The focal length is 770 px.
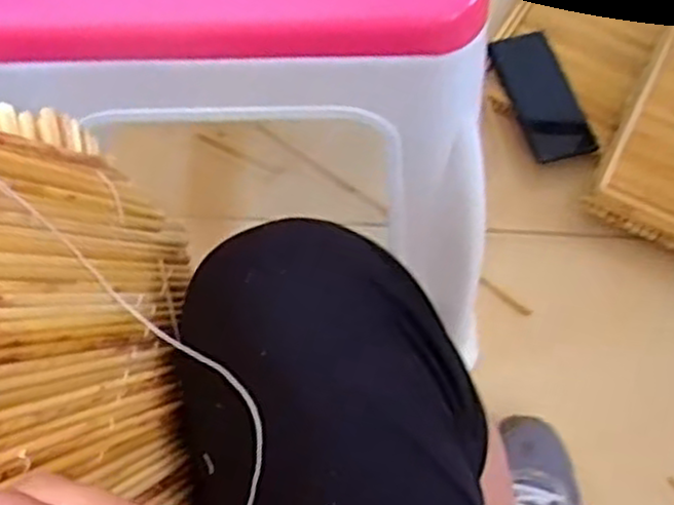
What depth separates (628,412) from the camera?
745 millimetres

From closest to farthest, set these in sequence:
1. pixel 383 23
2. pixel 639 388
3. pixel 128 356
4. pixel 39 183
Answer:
pixel 39 183, pixel 128 356, pixel 383 23, pixel 639 388

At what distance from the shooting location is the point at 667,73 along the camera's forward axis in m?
0.798

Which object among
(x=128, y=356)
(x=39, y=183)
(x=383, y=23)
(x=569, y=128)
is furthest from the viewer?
(x=569, y=128)

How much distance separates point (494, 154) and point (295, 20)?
48.3 cm

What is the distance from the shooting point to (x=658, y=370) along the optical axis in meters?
0.747

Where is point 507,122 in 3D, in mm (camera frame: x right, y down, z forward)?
(180, -137, 814)

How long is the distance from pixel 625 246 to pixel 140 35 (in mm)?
565

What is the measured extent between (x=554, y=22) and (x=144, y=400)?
71.1cm

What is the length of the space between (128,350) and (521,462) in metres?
0.451

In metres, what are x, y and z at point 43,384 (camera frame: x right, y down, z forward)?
(-0.097, 0.044, 0.260)

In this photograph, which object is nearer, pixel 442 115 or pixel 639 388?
pixel 442 115

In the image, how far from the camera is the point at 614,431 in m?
0.743

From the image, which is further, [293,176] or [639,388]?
[293,176]

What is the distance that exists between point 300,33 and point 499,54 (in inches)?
20.78

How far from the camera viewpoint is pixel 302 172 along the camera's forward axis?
83.8 cm

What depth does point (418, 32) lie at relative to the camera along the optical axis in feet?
1.190

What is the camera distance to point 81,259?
0.296 metres

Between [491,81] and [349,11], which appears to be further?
[491,81]

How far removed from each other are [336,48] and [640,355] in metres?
0.523

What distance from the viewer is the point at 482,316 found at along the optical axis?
78.9 cm

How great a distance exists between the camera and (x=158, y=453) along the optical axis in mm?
328

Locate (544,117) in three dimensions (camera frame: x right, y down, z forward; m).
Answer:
(0.222, -0.145, 0.826)
